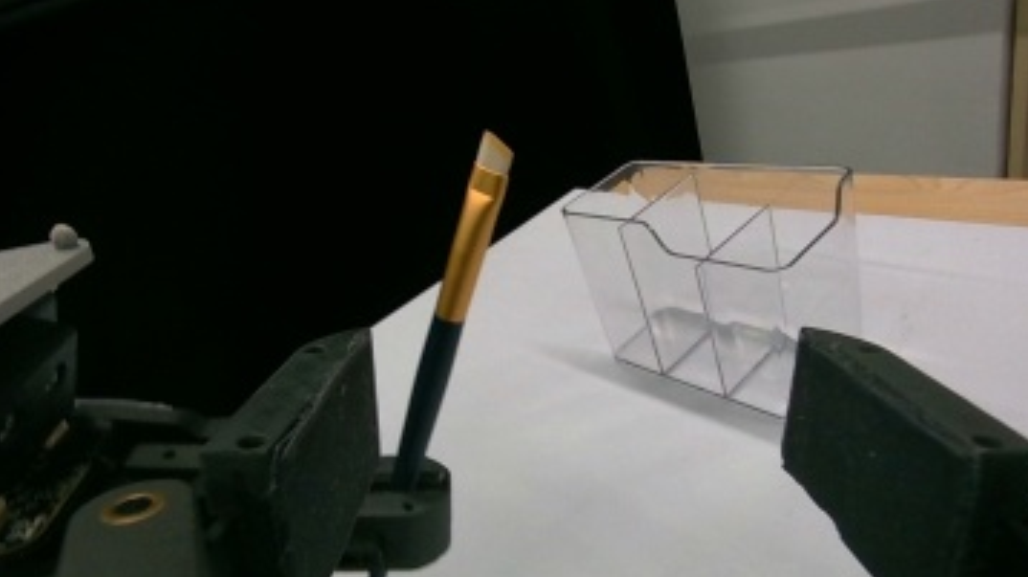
Compared to 6 centimetres, is the organizer at x=722, y=274 wider? Yes
Is the organizer at x=722, y=274 farther from the camera than the brush at x=458, y=288, or is it the other way around? Answer in a sentence. Between the organizer at x=722, y=274 and the brush at x=458, y=288, the greater distance from the camera belongs to the organizer.
